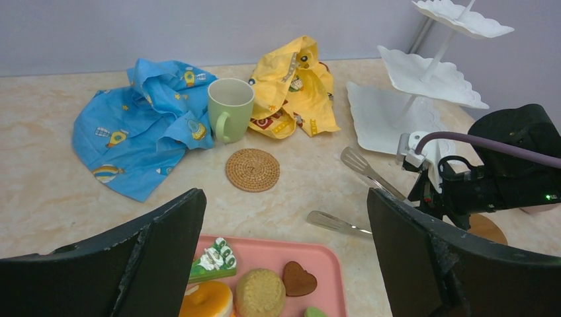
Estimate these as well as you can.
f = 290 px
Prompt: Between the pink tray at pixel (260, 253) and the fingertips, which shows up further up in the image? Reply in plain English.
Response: The fingertips are further up in the image.

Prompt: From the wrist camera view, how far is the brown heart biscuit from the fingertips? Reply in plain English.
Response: Distance from the fingertips to the brown heart biscuit: 11.4 inches.

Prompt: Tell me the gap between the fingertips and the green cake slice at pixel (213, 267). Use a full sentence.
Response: Measured from the fingertips, the green cake slice at pixel (213, 267) is 10.2 inches away.

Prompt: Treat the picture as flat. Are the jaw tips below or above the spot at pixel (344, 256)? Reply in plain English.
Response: The jaw tips appear above the spot at pixel (344, 256) in the picture.

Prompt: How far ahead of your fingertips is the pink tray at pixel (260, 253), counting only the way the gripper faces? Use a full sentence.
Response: Depth-wise, along the approach, the pink tray lies in front of the fingers by 3.2 inches.

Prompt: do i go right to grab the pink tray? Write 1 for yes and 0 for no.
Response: 0

